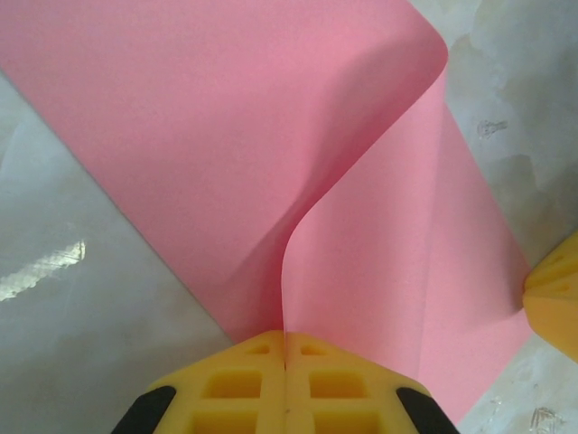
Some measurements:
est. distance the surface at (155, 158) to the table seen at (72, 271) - 3.1 cm
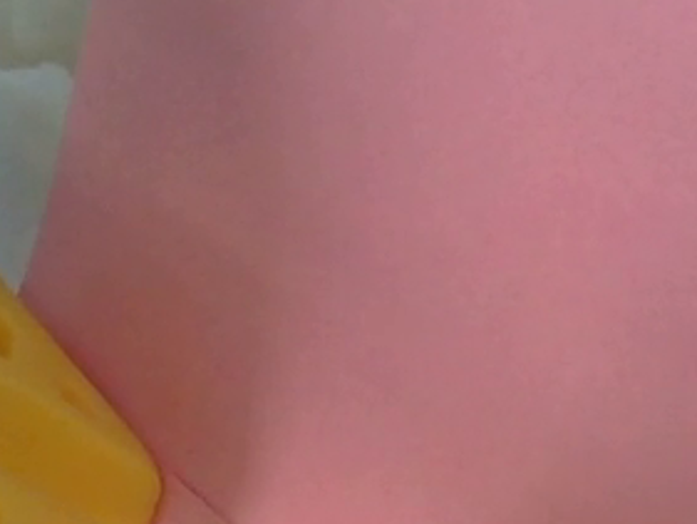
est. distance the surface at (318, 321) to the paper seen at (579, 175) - 3.2 cm
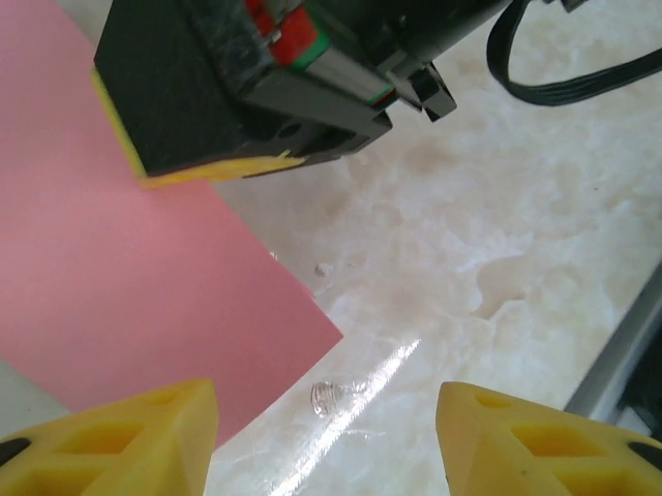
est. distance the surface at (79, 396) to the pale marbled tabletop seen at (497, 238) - 21.2 cm
